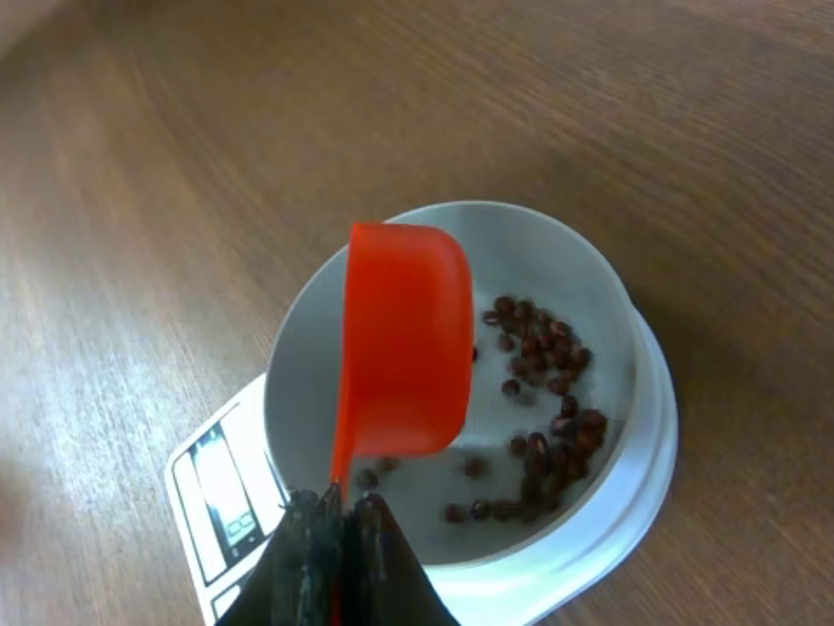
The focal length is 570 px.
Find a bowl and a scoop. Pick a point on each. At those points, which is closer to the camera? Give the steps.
Bowl: pixel (534, 261), depth ~ 19.6 cm
Scoop: pixel (397, 315), depth ~ 11.1 cm
Compare the depths: 11.1 < 19.6
Answer: scoop
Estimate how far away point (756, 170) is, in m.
0.25
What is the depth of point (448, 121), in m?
0.34
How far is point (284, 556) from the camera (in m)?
0.07
